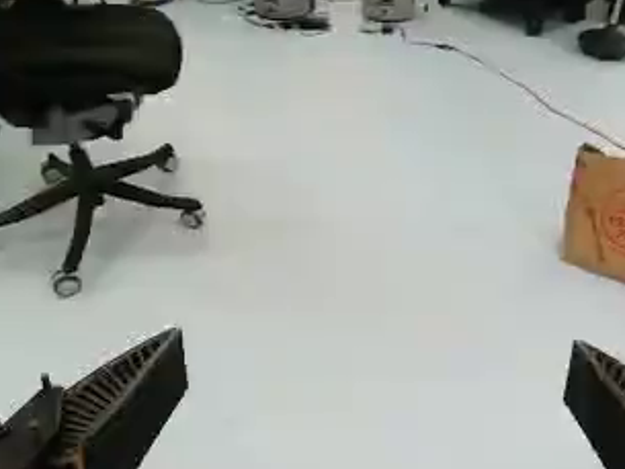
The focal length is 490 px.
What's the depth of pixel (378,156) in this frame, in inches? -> 73.1 in or so.
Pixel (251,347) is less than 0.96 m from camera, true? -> Nope.
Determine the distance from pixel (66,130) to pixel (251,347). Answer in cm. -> Close to 67.4 cm.
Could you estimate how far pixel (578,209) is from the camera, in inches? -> 50.9 in or so.
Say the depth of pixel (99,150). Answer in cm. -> Its depth is about 194.9 cm.
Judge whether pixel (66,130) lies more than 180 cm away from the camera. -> Nope.
